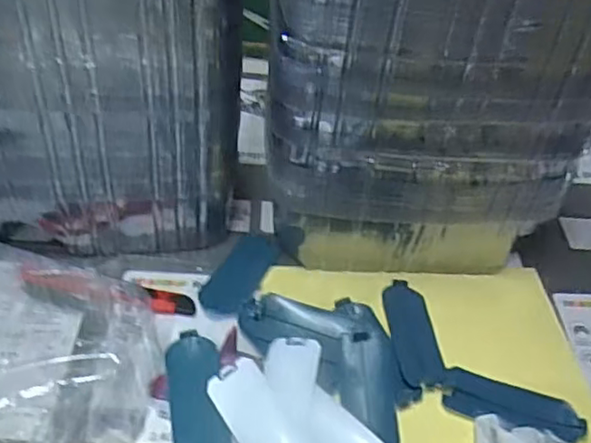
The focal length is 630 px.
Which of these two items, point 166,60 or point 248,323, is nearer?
point 166,60

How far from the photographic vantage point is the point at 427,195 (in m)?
0.403

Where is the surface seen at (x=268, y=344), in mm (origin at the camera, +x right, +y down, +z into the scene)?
(-17, 78, 402)

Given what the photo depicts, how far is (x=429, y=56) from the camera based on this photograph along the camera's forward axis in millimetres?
332

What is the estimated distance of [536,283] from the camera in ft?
1.540

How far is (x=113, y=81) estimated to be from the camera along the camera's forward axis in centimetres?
35.7

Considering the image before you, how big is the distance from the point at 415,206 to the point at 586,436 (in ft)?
0.565

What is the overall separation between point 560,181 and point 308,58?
0.191 metres

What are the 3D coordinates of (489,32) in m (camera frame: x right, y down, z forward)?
(0.099, -0.097, 0.325)

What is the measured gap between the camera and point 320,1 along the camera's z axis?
32.4 cm

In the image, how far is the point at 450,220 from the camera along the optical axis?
0.420 m

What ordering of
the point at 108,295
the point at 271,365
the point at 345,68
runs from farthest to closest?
the point at 108,295 → the point at 271,365 → the point at 345,68

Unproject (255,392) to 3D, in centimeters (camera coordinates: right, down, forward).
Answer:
(-2.4, 10.2, 37.8)

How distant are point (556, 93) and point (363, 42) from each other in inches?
4.56

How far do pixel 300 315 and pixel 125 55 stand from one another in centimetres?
19.4

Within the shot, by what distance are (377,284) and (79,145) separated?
8.82 inches

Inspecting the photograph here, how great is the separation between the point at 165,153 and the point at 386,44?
153mm

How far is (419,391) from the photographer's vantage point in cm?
39.1

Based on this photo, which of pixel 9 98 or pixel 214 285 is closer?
pixel 9 98

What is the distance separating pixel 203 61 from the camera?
36.0 centimetres

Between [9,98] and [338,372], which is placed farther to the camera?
[338,372]

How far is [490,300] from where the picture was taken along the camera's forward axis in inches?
17.98

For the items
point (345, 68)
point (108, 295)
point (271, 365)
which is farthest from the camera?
point (108, 295)
